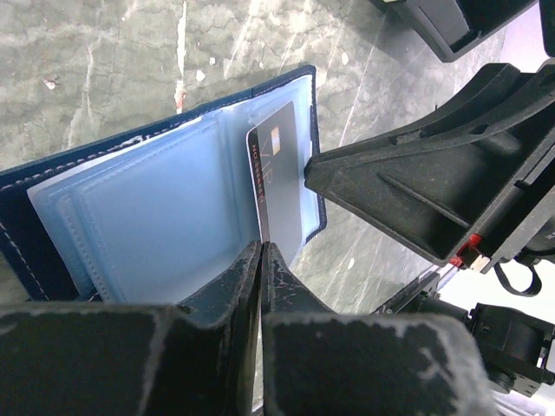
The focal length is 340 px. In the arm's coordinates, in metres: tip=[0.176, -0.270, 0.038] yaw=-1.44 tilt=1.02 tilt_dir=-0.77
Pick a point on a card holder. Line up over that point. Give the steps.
Card holder: at (130, 249)
Spot straight below the gripper: (229, 235)
Offset right in the image ≈ -0.054 m
Offset up in the image ≈ 0.015 m, ignoring height (the point only appears below the landing spot because of the viewpoint)
Image right, in the arm's axes = (cos(yaw), sin(yaw)) = (cos(-1.44), sin(-1.44)) = (0.130, -0.991)
Image up, in the arm's axes = (-sin(yaw), cos(yaw)) = (0.991, 0.130)
Move = offset right × image right + offset up × image up = -0.054 × (0.130, -0.991) + 0.015 × (0.991, 0.130) = (0.008, 0.055) m
New position = tip + move = (0.176, -0.270) + (0.008, 0.055) = (0.184, -0.215) m
Distance to move = √(0.008² + 0.055²) = 0.056 m
Already lined up (within 0.02 m)? 0.056 ≥ 0.02, so no
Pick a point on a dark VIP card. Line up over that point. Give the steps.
Dark VIP card: at (272, 143)
Spot straight below the gripper: (229, 235)
Offset right in the image ≈ 0.007 m
Offset up in the image ≈ 0.046 m
Image right, in the arm's axes = (cos(yaw), sin(yaw)) = (cos(-1.44), sin(-1.44)) = (0.130, -0.991)
Image up, in the arm's axes = (-sin(yaw), cos(yaw)) = (0.991, 0.130)
Move = offset right × image right + offset up × image up = 0.007 × (0.130, -0.991) + 0.046 × (0.991, 0.130) = (0.046, -0.001) m
New position = tip + move = (0.176, -0.270) + (0.046, -0.001) = (0.222, -0.271) m
Distance to move = √(0.046² + (-0.001)²) = 0.046 m
Already lined up (within 0.02 m)? 0.046 ≥ 0.02, so no
